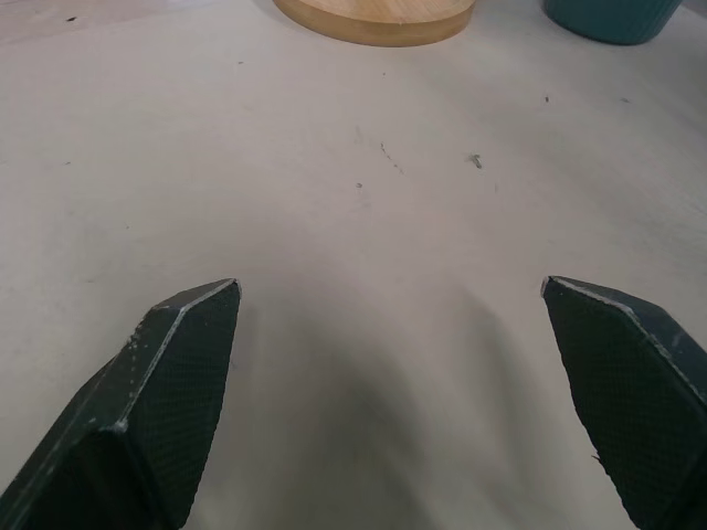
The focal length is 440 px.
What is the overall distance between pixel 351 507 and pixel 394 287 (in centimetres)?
6.3

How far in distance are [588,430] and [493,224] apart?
0.292ft

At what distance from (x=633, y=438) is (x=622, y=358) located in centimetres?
1.3

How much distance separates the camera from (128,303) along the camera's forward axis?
12.3 cm

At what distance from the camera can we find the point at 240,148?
0.168m

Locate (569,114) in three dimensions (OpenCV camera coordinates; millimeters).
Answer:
(104, -73, 208)

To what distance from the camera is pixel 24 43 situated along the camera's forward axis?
0.649 ft

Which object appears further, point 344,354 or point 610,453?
point 344,354

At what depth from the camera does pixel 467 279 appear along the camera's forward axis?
14.1 cm

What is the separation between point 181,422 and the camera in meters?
0.069

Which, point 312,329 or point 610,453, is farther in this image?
point 312,329

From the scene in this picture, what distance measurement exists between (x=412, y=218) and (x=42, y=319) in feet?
0.386

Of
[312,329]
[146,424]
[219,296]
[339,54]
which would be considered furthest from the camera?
[339,54]

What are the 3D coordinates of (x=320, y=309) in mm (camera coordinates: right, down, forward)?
(-10, 13, 129)

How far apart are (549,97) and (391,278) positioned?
0.479 ft

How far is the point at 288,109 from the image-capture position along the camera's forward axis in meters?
0.186

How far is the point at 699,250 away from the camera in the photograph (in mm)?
161

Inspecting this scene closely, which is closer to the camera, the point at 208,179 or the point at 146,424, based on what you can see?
the point at 146,424

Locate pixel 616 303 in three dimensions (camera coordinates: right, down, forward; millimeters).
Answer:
(46, 7, 76)

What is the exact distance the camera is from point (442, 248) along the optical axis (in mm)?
148

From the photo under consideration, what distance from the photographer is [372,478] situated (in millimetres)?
103

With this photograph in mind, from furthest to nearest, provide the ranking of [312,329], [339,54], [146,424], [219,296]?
[339,54]
[312,329]
[219,296]
[146,424]

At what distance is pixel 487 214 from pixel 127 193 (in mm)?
128
